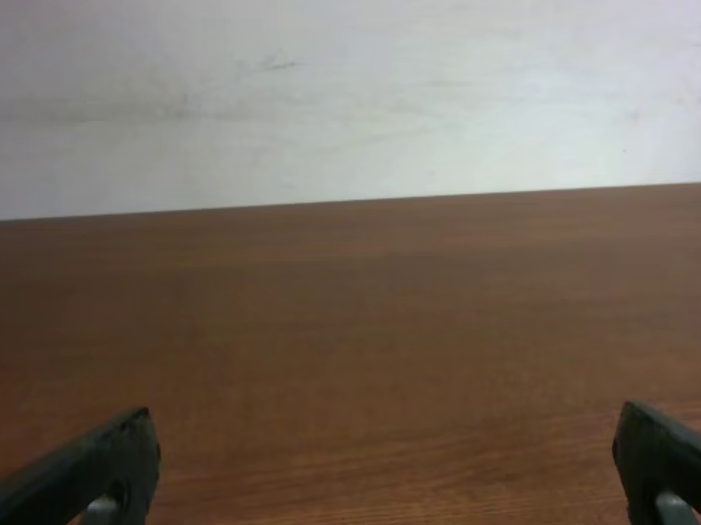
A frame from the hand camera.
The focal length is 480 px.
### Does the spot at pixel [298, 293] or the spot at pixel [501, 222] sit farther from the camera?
the spot at pixel [501, 222]

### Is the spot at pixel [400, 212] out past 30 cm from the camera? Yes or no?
Yes.

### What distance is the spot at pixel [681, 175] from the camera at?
Close to 63.1 cm.

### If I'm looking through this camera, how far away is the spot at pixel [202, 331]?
41.3 cm, roughly.

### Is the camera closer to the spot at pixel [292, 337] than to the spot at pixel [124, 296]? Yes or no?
Yes.

